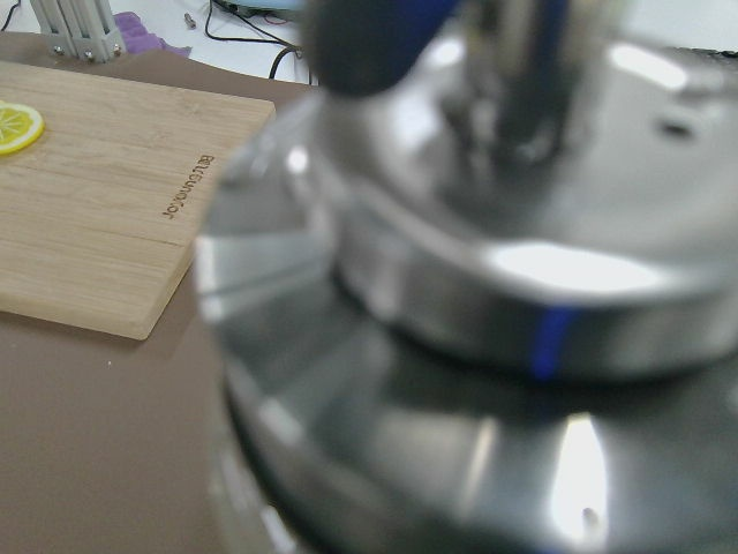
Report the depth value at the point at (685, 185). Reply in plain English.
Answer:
230 millimetres from the camera.
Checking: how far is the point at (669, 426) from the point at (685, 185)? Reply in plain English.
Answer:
~116 millimetres
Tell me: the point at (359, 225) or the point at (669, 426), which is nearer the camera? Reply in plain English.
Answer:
The closer one is the point at (669, 426).
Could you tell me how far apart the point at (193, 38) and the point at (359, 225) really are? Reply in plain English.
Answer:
Around 705 millimetres.
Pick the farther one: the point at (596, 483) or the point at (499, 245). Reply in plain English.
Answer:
The point at (499, 245).
